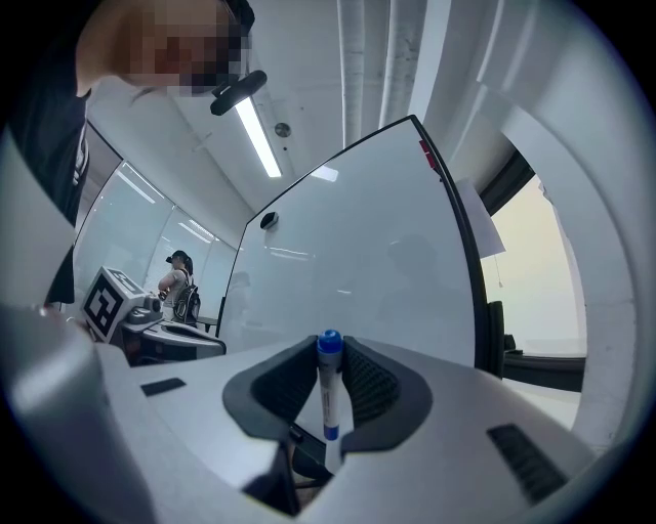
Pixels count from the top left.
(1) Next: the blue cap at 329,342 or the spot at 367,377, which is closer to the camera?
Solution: The spot at 367,377
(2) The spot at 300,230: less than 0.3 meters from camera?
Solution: No
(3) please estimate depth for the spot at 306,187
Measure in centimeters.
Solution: 62.3 centimeters
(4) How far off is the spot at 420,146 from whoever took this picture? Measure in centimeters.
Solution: 30.9 centimeters
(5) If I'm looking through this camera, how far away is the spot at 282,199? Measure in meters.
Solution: 0.772 meters
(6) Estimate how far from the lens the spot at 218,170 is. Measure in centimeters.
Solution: 267.3 centimeters
